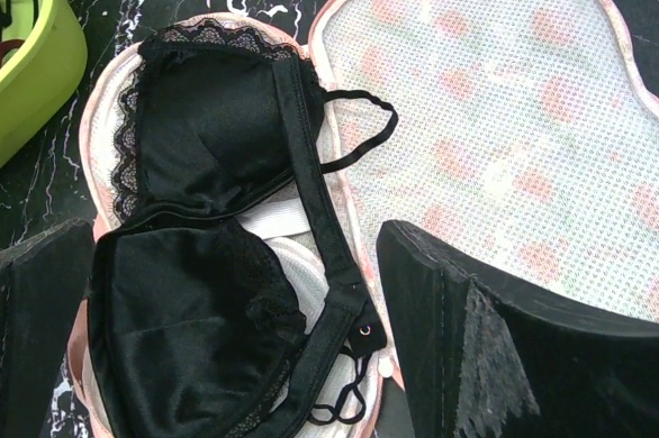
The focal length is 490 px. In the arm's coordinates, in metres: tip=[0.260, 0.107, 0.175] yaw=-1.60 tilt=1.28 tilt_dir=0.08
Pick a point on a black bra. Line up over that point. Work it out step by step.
Black bra: pixel (201, 345)
Spot straight below the gripper: (323, 287)
Offset right in the picture ≈ -0.075 m
Offset up in the picture ≈ -0.027 m
Picture right, in the arm's axes = (cos(yaw), sin(yaw)) = (cos(-1.60), sin(-1.60)) = (-0.029, -1.000)
Picture up, in the arm's axes = (-sin(yaw), cos(yaw)) = (1.000, -0.029)
Move = offset right × picture right + offset up × picture up = -0.075 × (-0.029, -1.000) + (-0.027) × (1.000, -0.029) = (-0.025, 0.076) m
New position = tip + move = (0.260, 0.107) + (-0.025, 0.076) = (0.235, 0.183) m
Distance to move = √((-0.025)² + 0.076²) = 0.080 m
Already lined up (within 0.02 m)? 0.080 ≥ 0.02, so no
